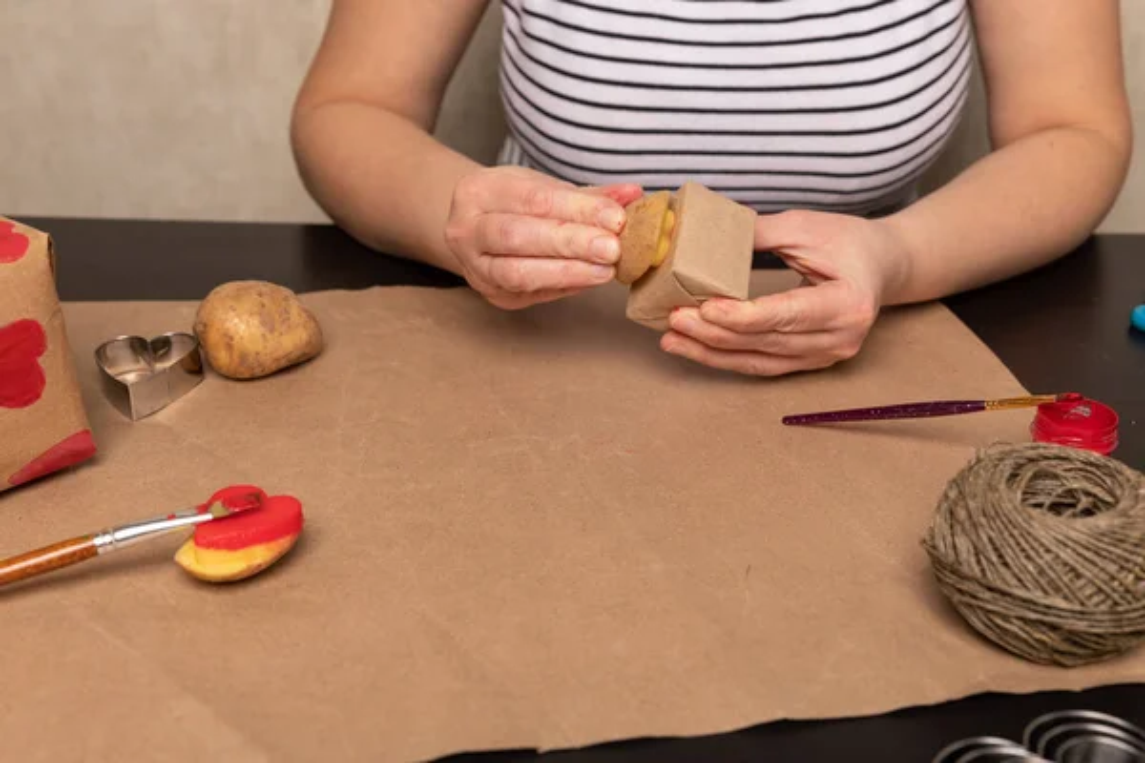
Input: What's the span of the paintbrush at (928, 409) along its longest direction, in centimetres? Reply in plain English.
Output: Around 17.1 cm long.
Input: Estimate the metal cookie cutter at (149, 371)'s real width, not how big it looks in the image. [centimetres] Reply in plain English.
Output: About 5.9 cm.
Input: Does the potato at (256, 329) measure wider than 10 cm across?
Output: No
